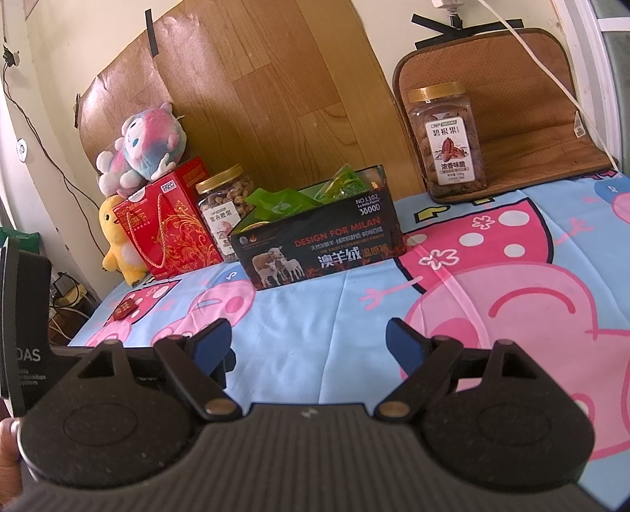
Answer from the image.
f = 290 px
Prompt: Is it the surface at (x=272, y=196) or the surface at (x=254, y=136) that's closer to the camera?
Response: the surface at (x=272, y=196)

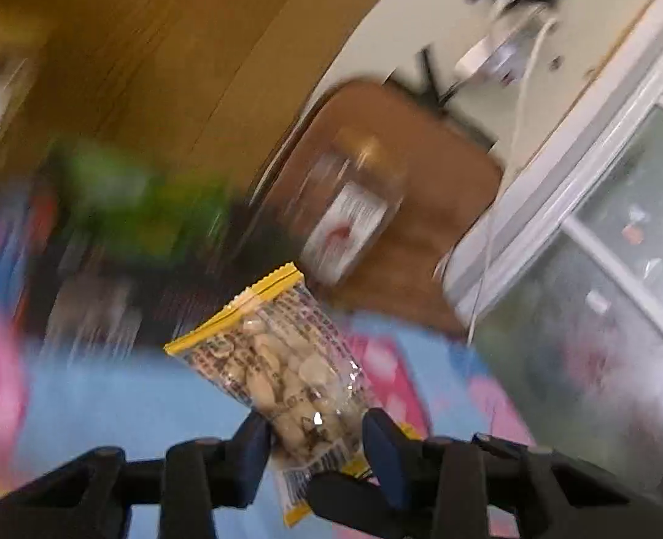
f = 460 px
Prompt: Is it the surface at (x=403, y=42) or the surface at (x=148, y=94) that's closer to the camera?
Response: the surface at (x=148, y=94)

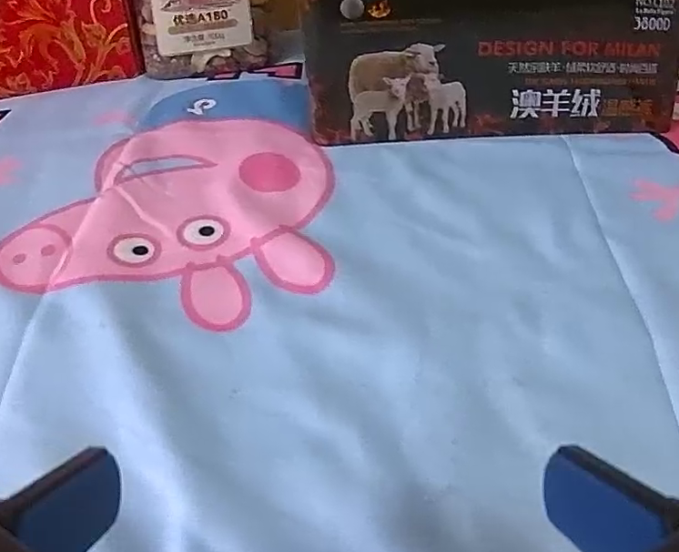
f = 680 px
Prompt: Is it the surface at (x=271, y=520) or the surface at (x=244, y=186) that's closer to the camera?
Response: the surface at (x=271, y=520)

